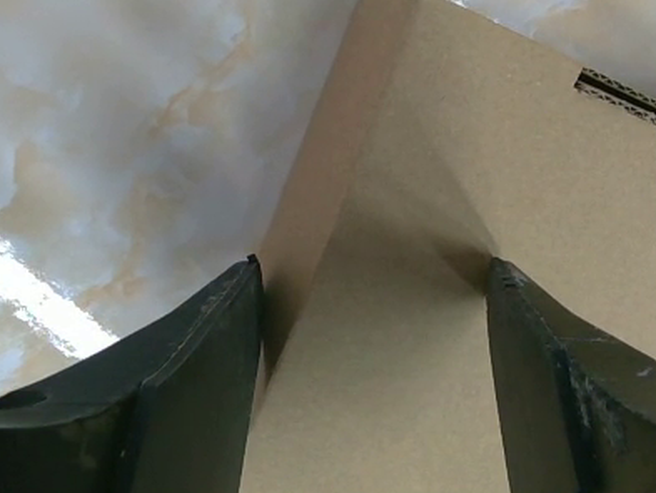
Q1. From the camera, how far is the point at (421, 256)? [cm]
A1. About 14 centimetres.

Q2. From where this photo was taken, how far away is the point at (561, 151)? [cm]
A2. About 14 centimetres.

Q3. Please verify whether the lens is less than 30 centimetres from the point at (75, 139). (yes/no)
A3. Yes.

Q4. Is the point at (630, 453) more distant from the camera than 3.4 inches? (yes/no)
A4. No.

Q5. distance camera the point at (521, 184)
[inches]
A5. About 5 inches.

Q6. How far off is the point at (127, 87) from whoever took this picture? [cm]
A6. About 14 centimetres.

